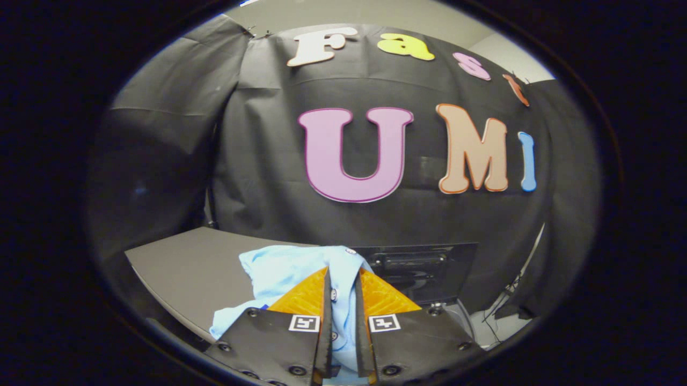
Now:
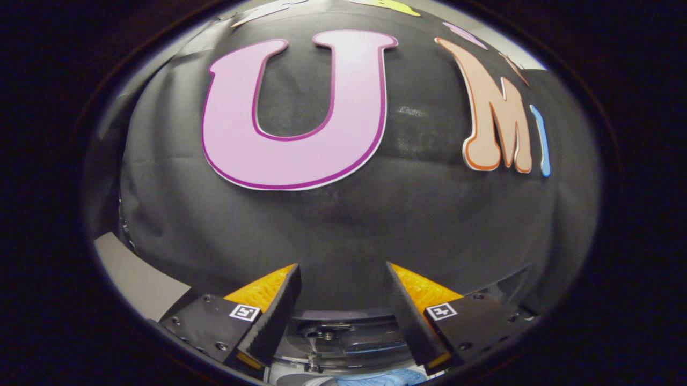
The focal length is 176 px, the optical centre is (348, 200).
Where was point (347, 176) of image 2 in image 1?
[382, 198]
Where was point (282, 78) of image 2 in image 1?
[350, 140]
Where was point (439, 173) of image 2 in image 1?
[428, 195]
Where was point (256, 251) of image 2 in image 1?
[334, 233]
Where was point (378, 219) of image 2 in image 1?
[398, 217]
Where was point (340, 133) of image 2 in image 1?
[382, 177]
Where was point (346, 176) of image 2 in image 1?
[382, 198]
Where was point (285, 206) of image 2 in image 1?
[354, 209]
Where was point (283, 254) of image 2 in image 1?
[351, 235]
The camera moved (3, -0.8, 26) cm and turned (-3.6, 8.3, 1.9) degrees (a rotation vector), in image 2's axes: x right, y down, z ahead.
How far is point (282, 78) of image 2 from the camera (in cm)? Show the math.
Same point in image 1: (350, 140)
Lens distortion: too large to triangulate
Depth ≈ 16.3 cm
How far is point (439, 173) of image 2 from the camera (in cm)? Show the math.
Same point in image 1: (428, 195)
Lens distortion: too large to triangulate
Depth ≈ 21.5 cm
